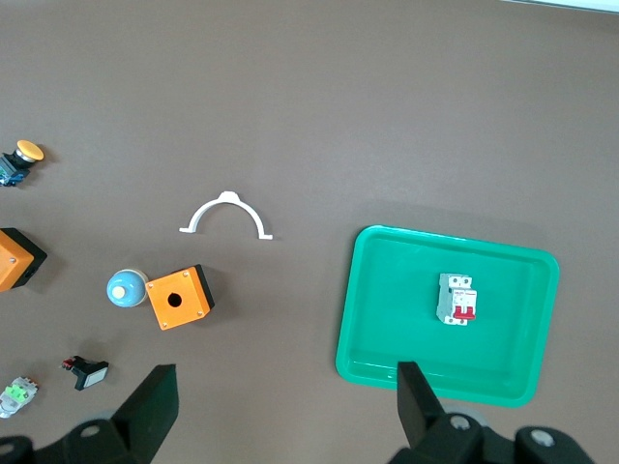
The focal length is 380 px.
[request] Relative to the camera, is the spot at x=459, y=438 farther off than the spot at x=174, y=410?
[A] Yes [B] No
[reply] B
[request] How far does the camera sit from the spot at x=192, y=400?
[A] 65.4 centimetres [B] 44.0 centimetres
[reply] A
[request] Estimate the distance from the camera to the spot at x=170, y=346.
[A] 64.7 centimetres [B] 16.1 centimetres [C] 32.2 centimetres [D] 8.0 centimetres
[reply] A
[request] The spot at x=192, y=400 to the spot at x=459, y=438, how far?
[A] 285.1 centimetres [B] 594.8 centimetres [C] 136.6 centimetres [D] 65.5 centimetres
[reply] D
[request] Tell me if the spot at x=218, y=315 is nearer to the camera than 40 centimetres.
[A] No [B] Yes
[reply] A
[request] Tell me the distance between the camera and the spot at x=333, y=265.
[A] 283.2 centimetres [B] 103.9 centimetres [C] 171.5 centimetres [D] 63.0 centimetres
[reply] D
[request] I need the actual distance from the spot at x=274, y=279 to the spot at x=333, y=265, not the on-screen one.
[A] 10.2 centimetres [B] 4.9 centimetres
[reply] A
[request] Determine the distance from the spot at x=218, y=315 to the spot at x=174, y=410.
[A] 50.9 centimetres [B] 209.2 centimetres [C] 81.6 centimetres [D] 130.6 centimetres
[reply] A
